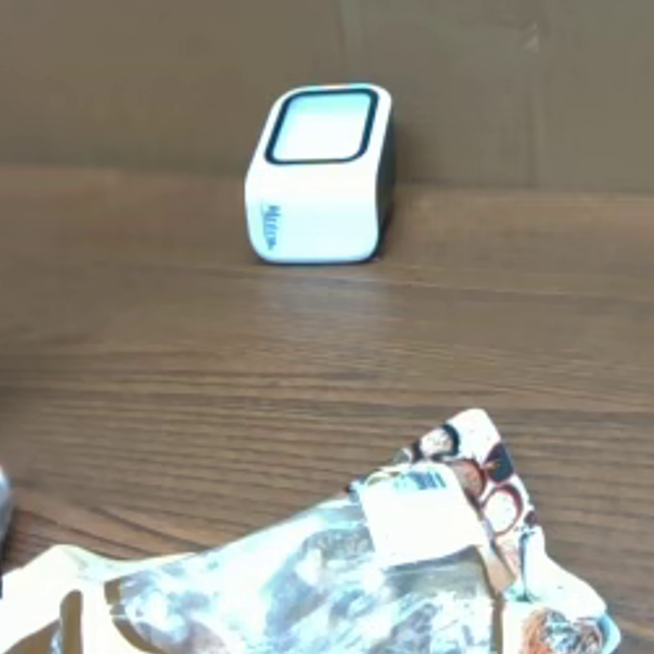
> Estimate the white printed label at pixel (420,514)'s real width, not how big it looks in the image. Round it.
0.04 m
